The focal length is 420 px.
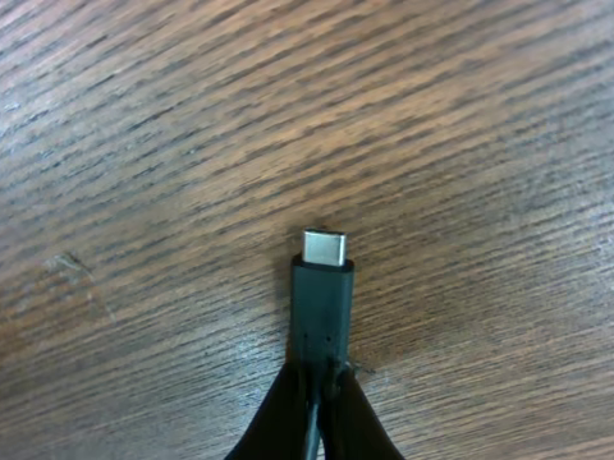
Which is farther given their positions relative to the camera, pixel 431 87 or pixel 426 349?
pixel 426 349

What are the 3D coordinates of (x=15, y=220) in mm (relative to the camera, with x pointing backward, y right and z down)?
(-89, -62, -2)

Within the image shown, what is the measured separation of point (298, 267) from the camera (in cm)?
8.4

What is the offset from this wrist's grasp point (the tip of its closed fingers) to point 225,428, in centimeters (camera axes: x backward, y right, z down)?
(-1.2, -2.3, 1.6)

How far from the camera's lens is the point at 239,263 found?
8.9cm

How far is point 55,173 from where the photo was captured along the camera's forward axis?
8.5 cm

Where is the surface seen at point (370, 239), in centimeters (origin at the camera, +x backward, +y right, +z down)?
(-8.5, 1.3, 0.2)

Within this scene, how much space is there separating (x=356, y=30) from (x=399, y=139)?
0.02 metres

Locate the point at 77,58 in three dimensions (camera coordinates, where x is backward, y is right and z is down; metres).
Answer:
(-0.076, -0.042, -0.031)

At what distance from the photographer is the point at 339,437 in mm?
62

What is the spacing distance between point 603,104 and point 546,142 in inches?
0.43

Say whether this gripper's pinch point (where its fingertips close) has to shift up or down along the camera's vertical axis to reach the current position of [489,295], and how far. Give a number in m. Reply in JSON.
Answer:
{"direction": "up", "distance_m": 0.020}

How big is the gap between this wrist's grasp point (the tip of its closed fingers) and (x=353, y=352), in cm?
1.1

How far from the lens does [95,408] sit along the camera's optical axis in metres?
0.11

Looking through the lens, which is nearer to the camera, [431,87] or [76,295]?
[431,87]

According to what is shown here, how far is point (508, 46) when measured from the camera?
70 mm

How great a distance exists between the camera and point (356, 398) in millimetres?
73

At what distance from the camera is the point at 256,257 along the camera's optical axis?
0.290 feet

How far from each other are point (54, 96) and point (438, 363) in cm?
9.7

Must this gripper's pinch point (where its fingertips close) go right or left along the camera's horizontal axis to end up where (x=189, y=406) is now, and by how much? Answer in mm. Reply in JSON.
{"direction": "left", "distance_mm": 32}

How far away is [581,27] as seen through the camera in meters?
0.07

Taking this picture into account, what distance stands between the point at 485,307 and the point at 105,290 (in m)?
0.08

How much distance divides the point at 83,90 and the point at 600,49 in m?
0.09

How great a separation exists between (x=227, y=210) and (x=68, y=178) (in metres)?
0.03

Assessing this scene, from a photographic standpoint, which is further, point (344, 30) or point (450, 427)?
point (450, 427)
